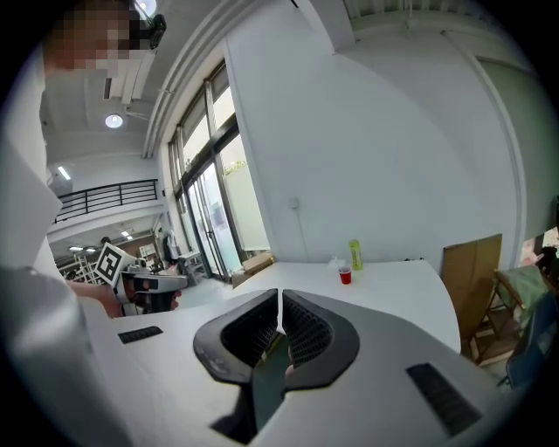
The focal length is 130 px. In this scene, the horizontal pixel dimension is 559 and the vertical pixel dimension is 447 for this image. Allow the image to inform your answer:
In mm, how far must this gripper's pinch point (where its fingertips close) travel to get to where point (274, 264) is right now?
1086

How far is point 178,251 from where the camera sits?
2924mm

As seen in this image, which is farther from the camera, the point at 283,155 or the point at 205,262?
the point at 205,262

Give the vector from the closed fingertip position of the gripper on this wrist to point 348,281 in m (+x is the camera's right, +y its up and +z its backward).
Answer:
(0.349, -0.245, -0.496)

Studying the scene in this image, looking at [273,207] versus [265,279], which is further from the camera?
[273,207]

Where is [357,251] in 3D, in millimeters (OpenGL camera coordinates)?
(427, -154, -669)

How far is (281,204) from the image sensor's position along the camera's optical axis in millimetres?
1127

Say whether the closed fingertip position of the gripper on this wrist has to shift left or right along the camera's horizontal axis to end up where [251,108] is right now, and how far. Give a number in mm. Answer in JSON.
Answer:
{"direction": "left", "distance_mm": 295}

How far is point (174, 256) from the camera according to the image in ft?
9.182

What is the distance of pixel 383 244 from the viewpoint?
762 millimetres

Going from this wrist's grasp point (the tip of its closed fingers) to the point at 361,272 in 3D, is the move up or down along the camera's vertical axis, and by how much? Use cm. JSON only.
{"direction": "down", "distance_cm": 22.7}

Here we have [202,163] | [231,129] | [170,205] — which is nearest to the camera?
[231,129]

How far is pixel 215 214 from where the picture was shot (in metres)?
2.188

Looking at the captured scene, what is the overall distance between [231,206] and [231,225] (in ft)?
0.969

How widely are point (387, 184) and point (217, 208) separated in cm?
225.0

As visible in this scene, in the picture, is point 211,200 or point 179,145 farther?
point 179,145

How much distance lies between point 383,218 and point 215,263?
2784mm

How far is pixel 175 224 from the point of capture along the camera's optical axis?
9.951 ft

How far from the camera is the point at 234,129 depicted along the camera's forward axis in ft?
5.165

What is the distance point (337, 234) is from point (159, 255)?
187.71 inches

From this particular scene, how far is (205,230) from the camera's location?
7.932 ft

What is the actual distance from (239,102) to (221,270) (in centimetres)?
274.9

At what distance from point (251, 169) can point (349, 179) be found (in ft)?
2.838

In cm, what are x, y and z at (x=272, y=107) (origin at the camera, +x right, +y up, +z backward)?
(-7.2, 103.1, -95.6)

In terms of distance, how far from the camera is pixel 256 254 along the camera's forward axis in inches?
73.30

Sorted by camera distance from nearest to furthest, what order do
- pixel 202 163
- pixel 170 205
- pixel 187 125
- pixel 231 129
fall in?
pixel 231 129 < pixel 202 163 < pixel 187 125 < pixel 170 205

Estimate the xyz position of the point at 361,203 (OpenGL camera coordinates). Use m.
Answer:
(0.534, 0.130, -0.799)
